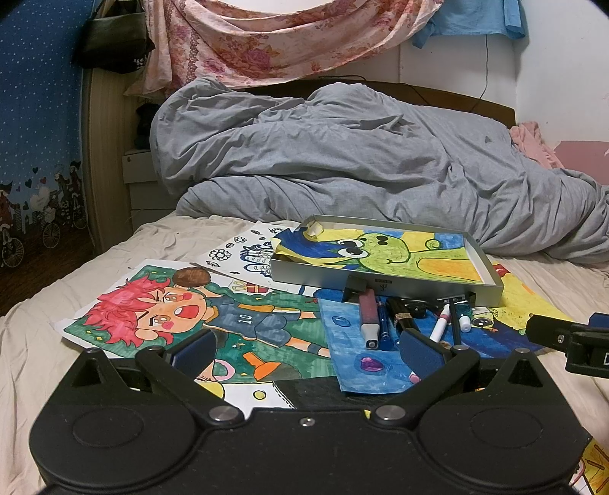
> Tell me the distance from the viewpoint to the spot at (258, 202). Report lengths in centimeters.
roughly 69.6 cm
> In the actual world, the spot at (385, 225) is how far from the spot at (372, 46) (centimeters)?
roughly 101.6 cm
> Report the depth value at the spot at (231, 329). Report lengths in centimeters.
roughly 31.5 cm
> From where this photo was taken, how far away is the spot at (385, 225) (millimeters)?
roughly 604 mm
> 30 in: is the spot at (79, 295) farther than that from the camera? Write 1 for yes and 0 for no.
0
